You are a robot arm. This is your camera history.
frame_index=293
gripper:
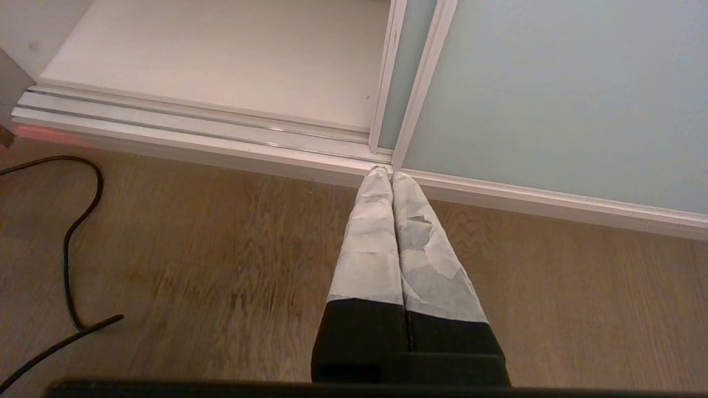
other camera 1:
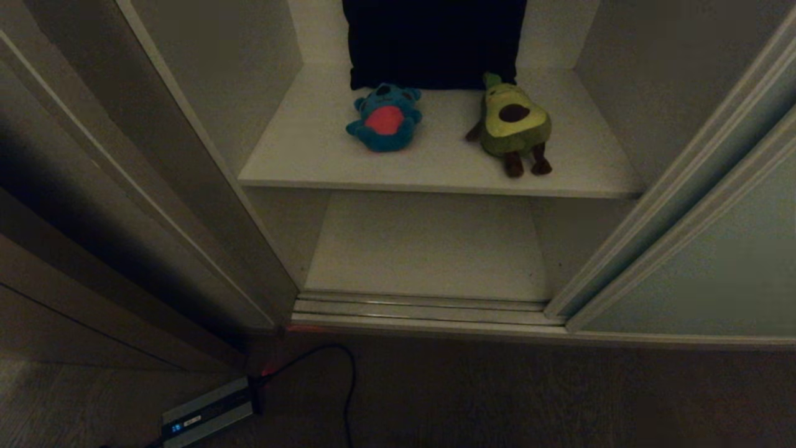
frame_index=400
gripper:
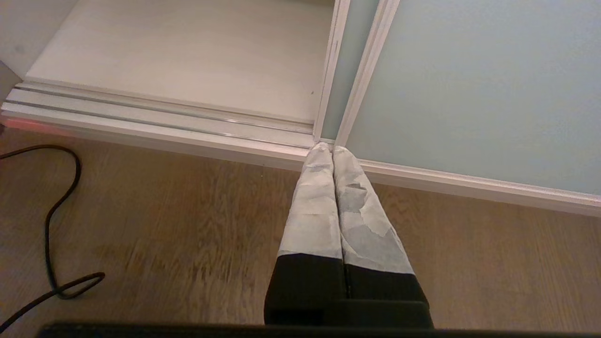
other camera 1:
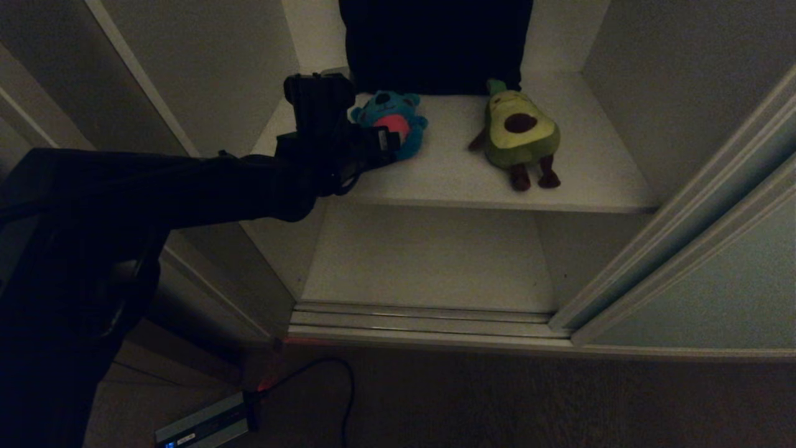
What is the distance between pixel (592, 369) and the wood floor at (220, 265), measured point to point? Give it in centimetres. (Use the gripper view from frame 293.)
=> ~73.7 cm
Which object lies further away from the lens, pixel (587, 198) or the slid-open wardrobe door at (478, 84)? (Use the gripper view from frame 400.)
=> Farther: pixel (587, 198)
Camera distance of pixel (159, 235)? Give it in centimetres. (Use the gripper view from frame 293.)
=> Approximately 70.3 cm.
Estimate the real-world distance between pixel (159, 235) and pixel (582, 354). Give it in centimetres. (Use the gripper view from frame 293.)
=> Around 85.5 cm.
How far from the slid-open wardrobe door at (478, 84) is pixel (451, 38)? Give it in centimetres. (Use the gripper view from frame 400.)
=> Around 10.5 cm, point to point.
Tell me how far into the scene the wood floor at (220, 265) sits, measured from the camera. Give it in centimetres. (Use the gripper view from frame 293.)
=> Around 68.9 cm.
